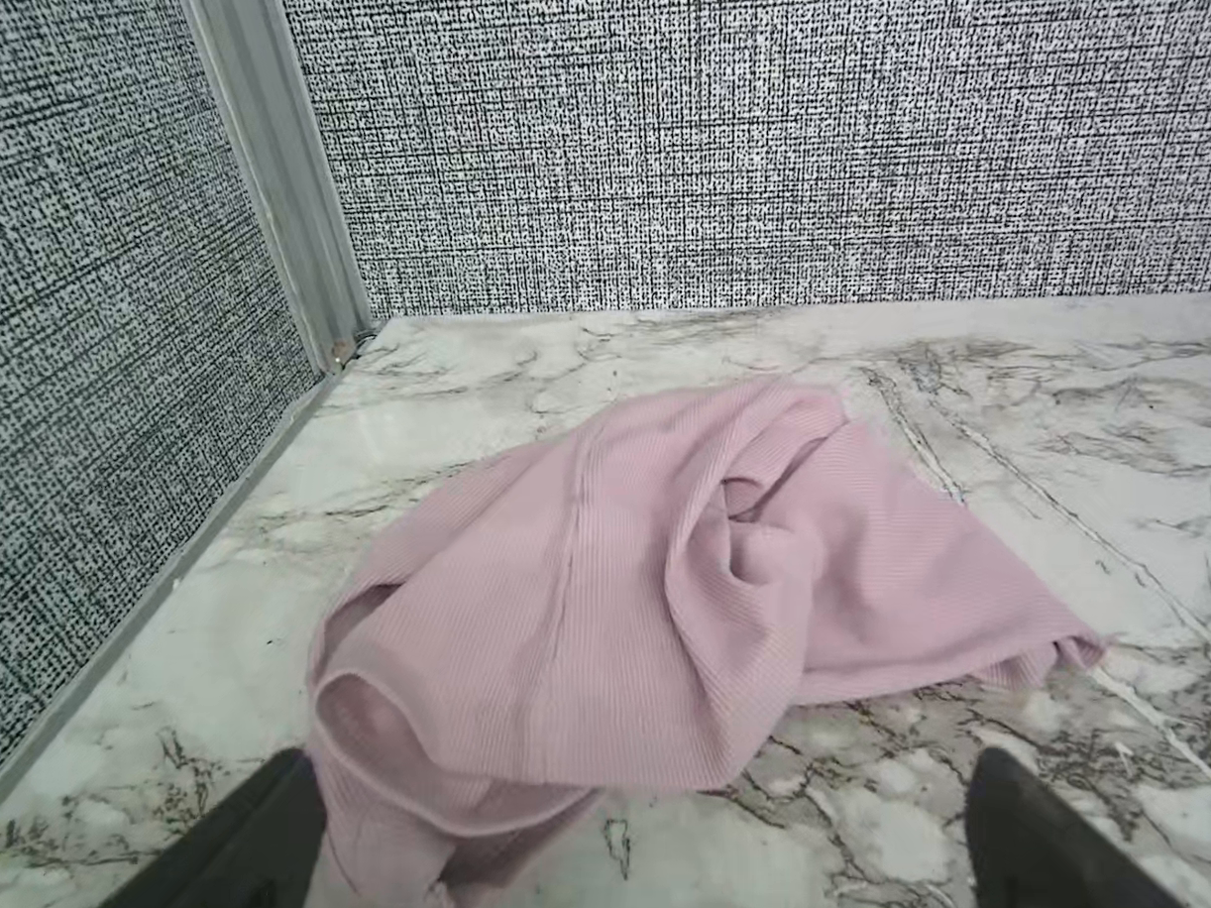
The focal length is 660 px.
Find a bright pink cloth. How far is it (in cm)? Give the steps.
Position in the image: (688, 567)
Edge pixels: (584, 424), (728, 780)
Size in the image = sqrt((728 - 584)^2 + (780 - 424)^2) = 384 px
Real size: about 12.5 cm
Distance from the camera = focal length * real size / size in the image = 660 * 12.5 / 384 = 21.5 cm
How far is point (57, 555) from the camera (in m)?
0.32
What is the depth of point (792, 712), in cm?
23.0
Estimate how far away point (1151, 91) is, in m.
0.43
